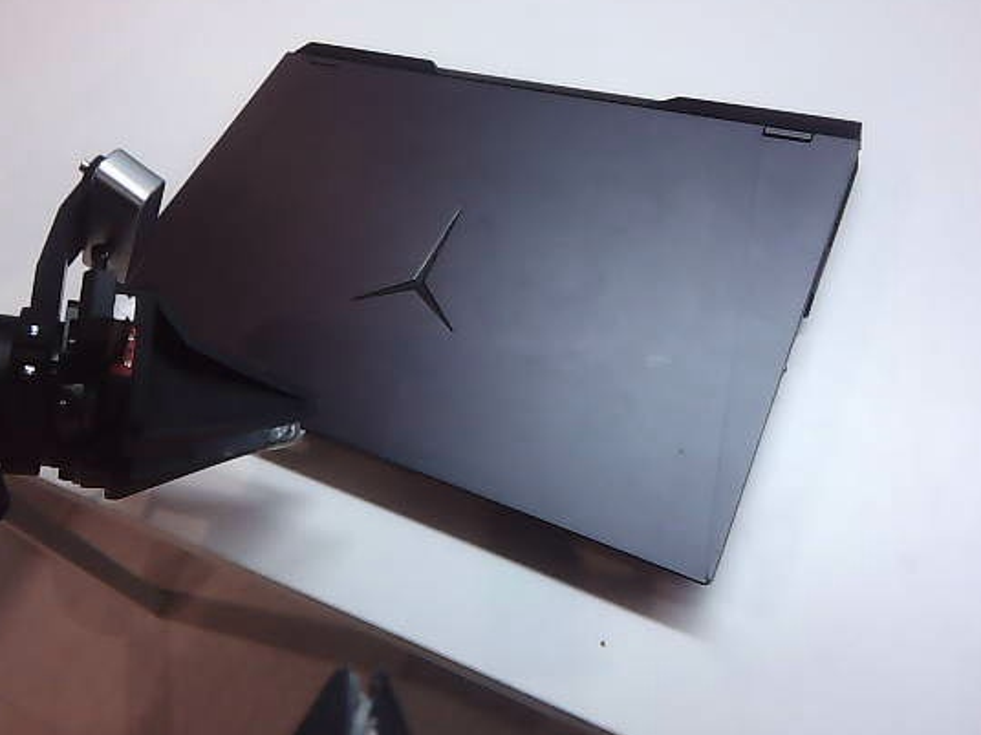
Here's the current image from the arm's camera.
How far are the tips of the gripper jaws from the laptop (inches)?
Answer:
13.0 inches
